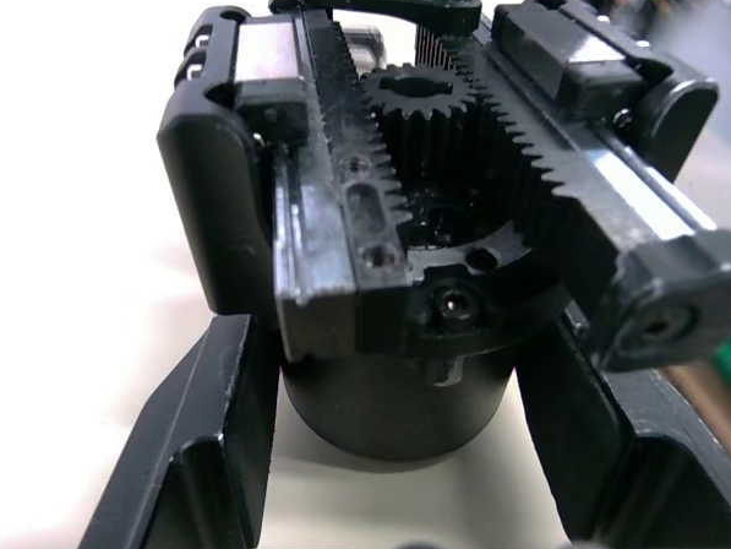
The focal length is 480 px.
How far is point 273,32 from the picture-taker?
0.205 feet

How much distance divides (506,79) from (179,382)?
0.059 meters

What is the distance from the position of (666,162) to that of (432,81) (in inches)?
1.24

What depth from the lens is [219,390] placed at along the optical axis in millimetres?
61

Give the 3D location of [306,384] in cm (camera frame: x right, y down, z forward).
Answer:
(-1.0, 1.8, 8.1)

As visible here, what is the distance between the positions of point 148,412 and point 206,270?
0.77 inches

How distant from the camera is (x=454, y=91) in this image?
0.065 meters

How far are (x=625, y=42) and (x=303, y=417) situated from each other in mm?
74

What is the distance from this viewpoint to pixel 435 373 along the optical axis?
0.209 feet

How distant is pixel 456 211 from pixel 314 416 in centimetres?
4.4

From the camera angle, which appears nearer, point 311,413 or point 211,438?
point 211,438

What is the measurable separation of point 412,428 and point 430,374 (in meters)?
0.021

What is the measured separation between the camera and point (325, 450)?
92 mm

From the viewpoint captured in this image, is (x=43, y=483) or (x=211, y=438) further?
(x=43, y=483)

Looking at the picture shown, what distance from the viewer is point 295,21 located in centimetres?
6.4

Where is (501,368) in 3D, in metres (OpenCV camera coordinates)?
(0.021, 0.014, 0.076)

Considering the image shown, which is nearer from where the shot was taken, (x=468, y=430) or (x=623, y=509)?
(x=623, y=509)

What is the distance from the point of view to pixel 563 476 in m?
0.071

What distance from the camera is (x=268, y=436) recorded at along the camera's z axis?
0.079 metres

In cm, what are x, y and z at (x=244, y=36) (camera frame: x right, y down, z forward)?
(-1.6, -3.2, 6.3)

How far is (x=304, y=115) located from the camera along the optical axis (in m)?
0.055
